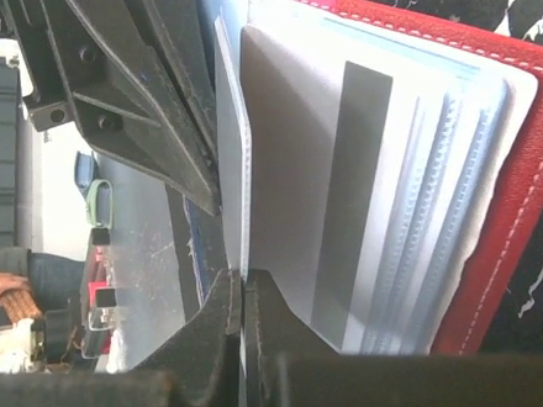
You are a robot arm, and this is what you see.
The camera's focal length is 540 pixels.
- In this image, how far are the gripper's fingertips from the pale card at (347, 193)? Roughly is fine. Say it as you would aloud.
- four centimetres
